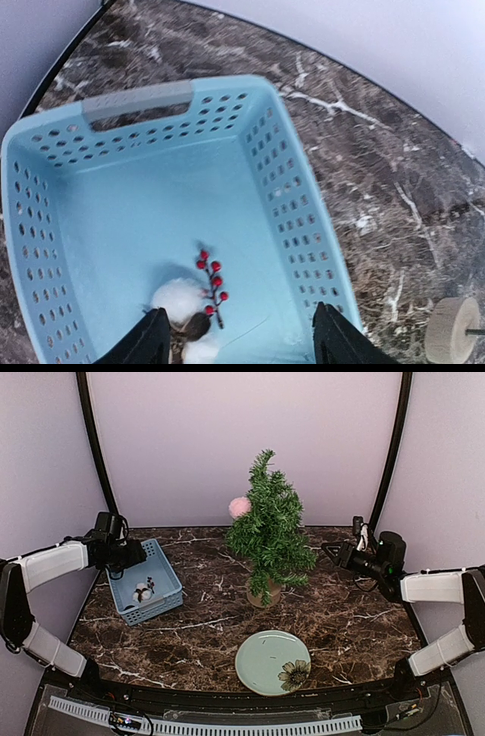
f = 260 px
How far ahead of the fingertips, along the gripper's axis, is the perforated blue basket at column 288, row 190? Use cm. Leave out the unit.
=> 12.5
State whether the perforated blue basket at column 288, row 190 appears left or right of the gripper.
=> right
